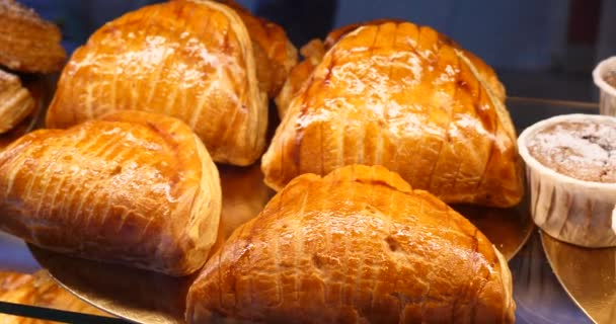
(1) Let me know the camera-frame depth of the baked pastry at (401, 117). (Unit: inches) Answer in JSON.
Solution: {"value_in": 23.6}
